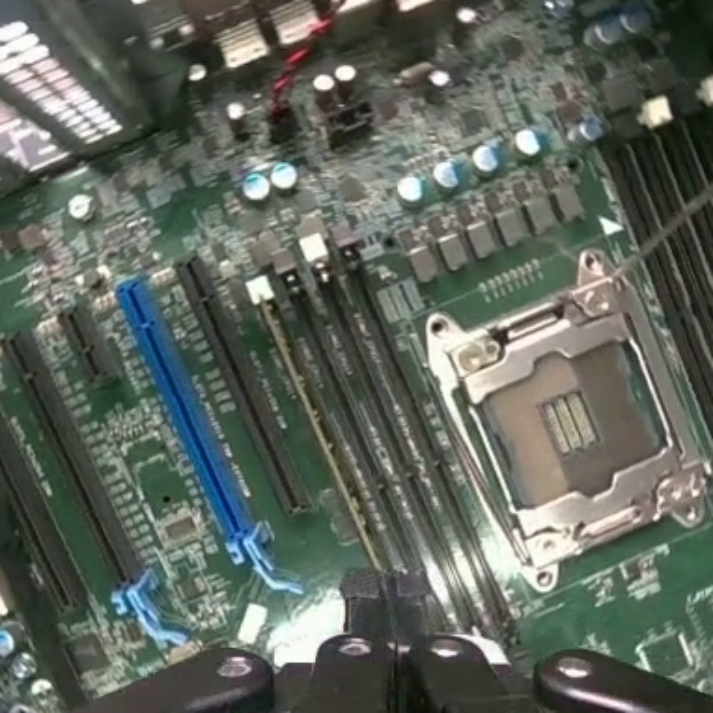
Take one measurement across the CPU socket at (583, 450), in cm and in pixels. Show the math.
Actual size ~ 8.4 cm
Endpoints: (526, 309), (619, 537)
Size in pixels = sqrt((619 - 526)**2 + (537 - 309)**2) = 246 px
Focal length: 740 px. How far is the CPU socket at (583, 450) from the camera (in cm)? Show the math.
Depth = focal length * actual size / size in pixels = 740 * 8.4 / 246 = 25.3 cm
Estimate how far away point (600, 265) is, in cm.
24.8
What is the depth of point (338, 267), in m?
0.242
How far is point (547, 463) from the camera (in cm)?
24.9
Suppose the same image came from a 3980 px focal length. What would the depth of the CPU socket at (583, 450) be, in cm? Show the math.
Depth = focal length * actual size / size in pixels = 3980 * 8.4 / 246 = 135.9 cm
